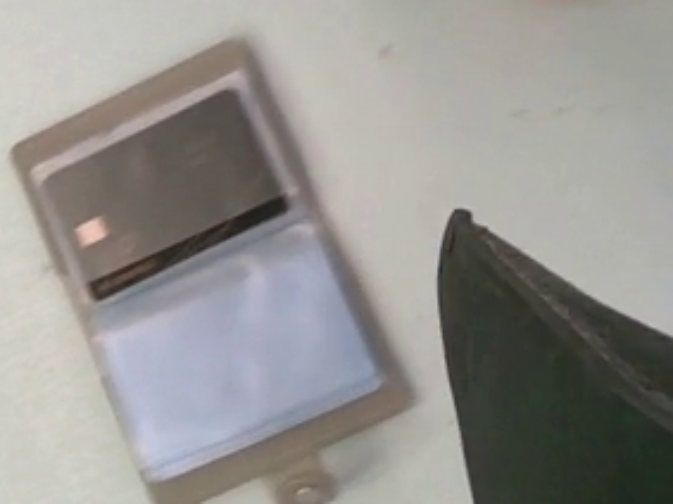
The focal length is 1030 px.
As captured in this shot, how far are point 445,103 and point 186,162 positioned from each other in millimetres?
105

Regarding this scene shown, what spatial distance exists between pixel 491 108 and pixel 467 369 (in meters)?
0.283

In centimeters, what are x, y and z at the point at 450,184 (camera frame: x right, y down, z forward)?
(4.3, -2.7, 40.8)

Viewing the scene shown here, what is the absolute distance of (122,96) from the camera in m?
0.406

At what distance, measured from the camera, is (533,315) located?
111 mm

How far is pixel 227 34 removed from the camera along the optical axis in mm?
411

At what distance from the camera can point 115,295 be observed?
1.300ft

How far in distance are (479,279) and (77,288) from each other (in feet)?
0.957

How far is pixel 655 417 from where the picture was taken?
85 millimetres

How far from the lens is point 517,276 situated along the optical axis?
0.120 meters

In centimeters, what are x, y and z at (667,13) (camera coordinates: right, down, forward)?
(12.8, -9.4, 41.0)

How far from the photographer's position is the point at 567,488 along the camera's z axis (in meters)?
0.102

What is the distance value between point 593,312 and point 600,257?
0.304 meters

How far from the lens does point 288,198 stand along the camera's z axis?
0.396 m

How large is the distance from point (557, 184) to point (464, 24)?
0.237 ft

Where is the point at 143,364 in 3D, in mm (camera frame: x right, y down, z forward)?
(-74, 43, 394)

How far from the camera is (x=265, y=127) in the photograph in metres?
0.397
